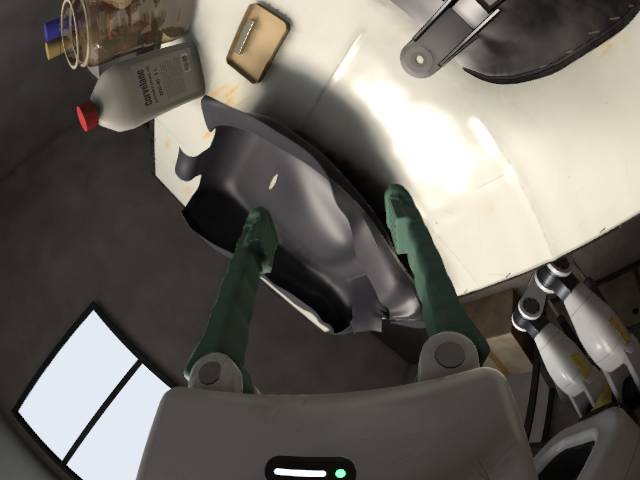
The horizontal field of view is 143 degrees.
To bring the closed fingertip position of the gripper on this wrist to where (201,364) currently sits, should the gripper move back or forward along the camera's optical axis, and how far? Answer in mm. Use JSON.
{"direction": "back", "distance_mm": 101}

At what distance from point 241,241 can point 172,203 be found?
2.08 metres

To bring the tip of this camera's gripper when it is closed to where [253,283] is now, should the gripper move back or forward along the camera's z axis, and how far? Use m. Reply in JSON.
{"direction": "back", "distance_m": 0.041}

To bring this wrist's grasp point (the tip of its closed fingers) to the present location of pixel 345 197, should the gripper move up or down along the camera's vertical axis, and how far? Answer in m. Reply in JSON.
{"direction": "up", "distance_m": 0.031}

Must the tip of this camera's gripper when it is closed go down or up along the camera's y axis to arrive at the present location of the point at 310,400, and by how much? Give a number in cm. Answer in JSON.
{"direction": "down", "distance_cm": 5.4}

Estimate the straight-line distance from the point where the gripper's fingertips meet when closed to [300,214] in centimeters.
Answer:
28.1

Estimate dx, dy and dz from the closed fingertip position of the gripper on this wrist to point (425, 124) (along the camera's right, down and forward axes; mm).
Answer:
(117, -120, 86)

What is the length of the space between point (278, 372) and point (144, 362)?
3.209ft

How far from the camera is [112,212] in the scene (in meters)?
1.55

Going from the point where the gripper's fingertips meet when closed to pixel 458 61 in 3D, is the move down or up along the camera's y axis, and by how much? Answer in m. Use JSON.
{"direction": "up", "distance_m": 0.117}

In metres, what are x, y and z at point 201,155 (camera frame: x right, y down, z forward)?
(-0.191, -0.136, 0.367)

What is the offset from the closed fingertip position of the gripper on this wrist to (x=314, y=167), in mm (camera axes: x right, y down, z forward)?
(-13, -66, 105)

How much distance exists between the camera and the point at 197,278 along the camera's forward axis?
1733mm

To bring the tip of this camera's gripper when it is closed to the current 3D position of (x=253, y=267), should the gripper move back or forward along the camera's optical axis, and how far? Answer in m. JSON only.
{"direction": "back", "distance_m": 0.038}

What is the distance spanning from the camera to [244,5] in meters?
0.24

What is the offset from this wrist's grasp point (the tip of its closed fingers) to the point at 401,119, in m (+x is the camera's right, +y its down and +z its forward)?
(0.091, -0.129, 0.097)

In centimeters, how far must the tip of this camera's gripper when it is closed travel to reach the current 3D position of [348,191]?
16.4

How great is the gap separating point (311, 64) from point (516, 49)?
0.802ft

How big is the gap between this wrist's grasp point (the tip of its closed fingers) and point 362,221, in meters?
0.12

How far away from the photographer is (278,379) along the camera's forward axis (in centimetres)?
170.8
